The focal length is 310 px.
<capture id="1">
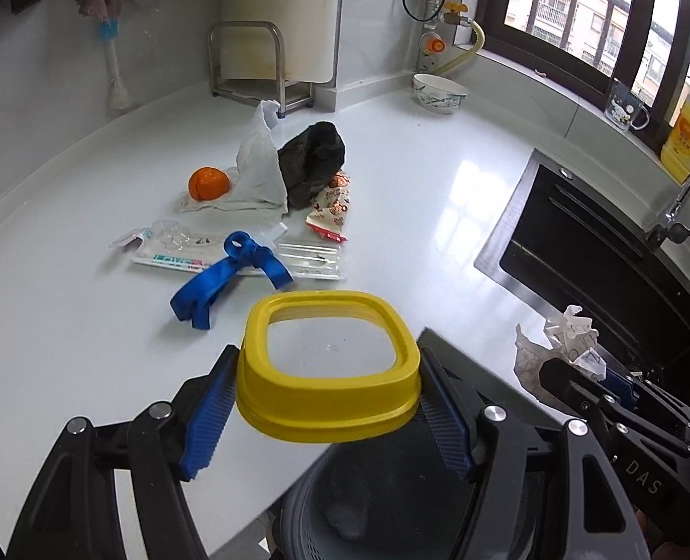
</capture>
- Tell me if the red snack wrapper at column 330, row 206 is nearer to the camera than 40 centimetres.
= Yes
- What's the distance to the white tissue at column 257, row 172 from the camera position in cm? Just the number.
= 26.6
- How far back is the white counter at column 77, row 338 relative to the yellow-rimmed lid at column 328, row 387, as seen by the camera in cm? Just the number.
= 11.1
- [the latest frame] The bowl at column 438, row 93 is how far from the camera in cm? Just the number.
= 48.4
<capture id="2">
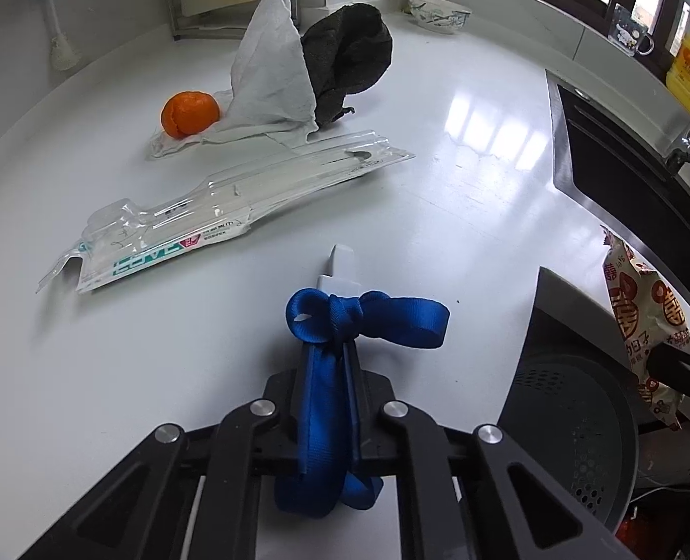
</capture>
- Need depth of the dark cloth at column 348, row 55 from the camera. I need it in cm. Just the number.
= 16.4
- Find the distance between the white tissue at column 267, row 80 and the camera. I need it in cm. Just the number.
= 15.6
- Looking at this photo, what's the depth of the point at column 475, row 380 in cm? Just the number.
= 12.9
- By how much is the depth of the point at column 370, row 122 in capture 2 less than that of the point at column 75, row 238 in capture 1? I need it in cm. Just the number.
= 4.7
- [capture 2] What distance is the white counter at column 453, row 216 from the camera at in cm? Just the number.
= 17.5
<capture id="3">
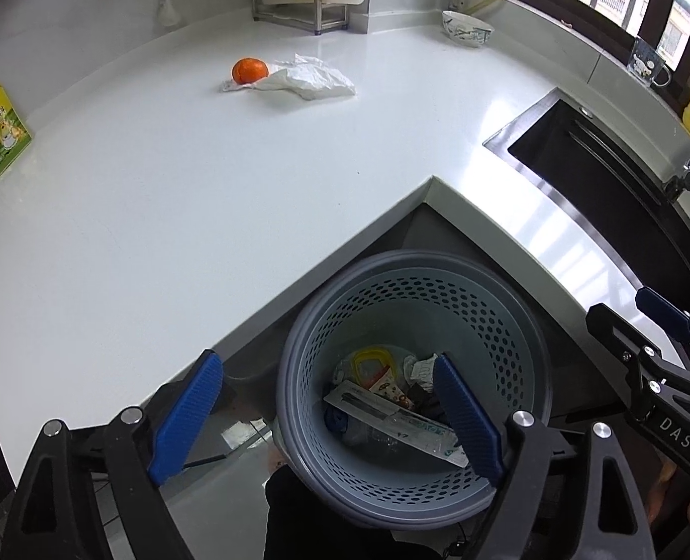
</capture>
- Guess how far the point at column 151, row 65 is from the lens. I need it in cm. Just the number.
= 37.6
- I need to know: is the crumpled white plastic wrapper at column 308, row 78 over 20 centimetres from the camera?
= Yes
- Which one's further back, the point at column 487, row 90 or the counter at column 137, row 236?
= point at column 487, row 90
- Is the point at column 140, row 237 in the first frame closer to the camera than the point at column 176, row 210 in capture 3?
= No
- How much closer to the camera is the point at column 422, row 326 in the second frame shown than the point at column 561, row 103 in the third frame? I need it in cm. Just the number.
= 31.4
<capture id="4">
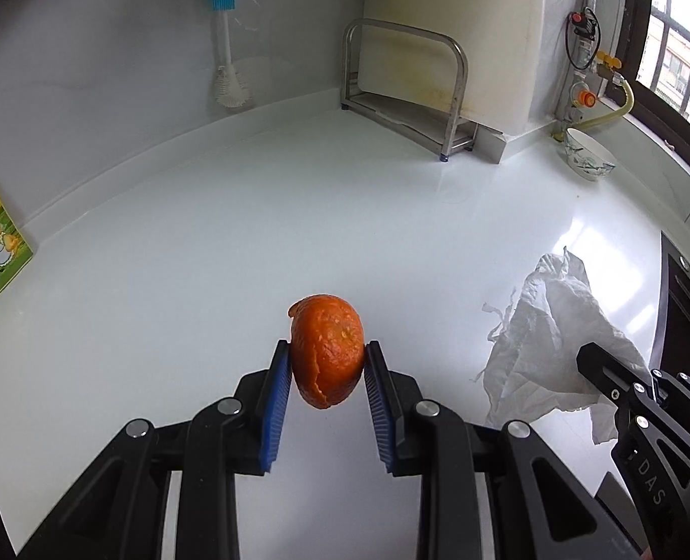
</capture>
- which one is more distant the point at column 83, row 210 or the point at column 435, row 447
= point at column 83, row 210
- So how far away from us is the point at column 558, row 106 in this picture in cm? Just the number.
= 44.9
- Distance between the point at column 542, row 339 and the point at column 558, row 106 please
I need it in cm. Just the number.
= 60.4
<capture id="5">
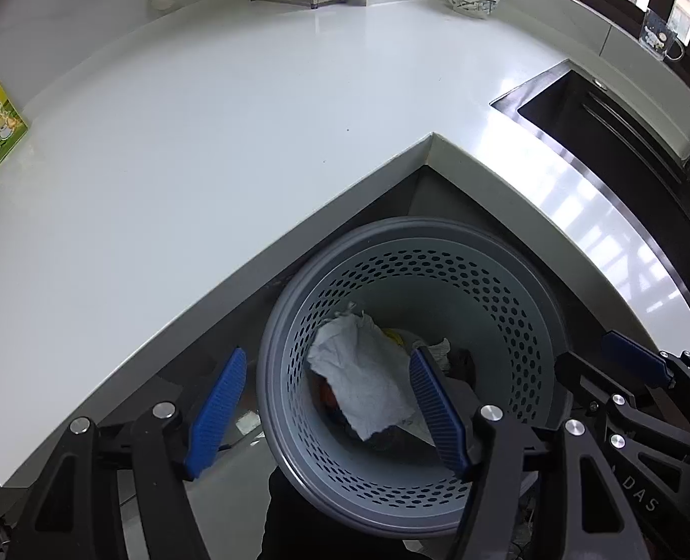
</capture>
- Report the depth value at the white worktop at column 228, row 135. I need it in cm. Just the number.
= 21.3
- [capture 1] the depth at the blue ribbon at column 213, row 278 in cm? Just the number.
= 21.4
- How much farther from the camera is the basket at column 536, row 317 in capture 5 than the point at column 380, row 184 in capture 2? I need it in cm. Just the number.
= 6.5
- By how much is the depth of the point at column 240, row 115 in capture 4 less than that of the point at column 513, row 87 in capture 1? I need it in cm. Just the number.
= 13.2
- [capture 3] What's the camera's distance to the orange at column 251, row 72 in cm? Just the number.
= 30.2
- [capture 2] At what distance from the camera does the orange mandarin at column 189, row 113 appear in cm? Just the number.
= 17.6
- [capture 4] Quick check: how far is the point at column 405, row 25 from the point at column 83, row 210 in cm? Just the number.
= 49.4
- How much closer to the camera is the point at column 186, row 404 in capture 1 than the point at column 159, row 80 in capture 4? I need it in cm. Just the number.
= 19.1
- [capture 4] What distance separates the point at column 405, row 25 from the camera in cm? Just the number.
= 29.9
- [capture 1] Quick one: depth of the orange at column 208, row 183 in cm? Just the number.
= 29.2
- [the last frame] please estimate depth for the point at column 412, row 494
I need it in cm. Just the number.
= 22.8
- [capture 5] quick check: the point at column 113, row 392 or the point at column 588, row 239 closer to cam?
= point at column 113, row 392
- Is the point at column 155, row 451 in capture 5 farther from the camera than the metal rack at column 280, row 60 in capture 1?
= No
